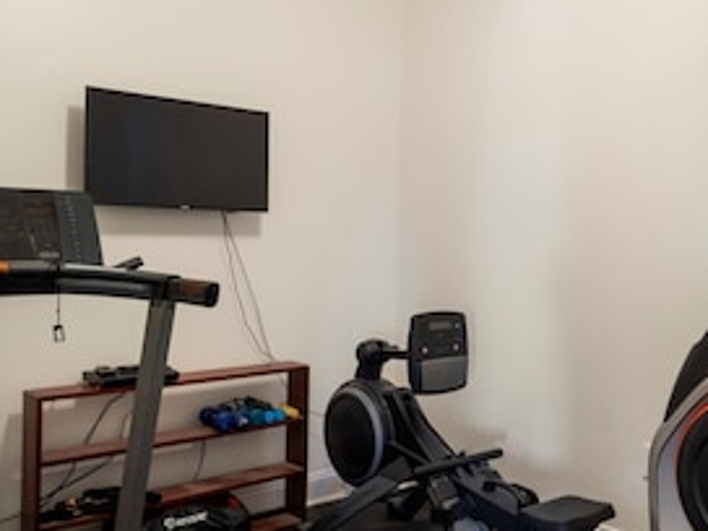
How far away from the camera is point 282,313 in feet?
12.7

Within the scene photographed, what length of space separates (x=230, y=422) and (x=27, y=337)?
0.86 m

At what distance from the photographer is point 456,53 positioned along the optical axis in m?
3.88

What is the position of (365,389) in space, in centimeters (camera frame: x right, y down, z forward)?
(7, 51, 332)

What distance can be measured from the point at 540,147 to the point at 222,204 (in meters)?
1.44

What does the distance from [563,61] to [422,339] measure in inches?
53.9

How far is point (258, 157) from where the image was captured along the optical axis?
366 cm

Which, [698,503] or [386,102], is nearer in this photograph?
[698,503]

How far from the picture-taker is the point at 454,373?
3.35 metres

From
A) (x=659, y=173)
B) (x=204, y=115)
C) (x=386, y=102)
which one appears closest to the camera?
(x=659, y=173)

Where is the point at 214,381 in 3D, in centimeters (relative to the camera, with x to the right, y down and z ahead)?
(-57, 50, 354)

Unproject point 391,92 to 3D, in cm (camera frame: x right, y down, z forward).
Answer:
(22, -94, 421)

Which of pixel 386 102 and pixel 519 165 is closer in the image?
pixel 519 165

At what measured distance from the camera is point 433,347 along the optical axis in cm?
332

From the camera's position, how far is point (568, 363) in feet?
10.9

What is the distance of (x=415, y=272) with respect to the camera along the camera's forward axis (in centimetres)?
414

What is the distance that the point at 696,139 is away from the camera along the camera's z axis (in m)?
2.80

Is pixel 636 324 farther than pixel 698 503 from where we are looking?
Yes

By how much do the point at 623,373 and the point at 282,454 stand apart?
1.68 meters

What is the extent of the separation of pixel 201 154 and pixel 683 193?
2.02 m

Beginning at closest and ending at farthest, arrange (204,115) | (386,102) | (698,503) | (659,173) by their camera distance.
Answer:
(698,503), (659,173), (204,115), (386,102)

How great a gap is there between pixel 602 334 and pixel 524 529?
2.82 ft

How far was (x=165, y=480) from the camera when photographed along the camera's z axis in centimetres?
358
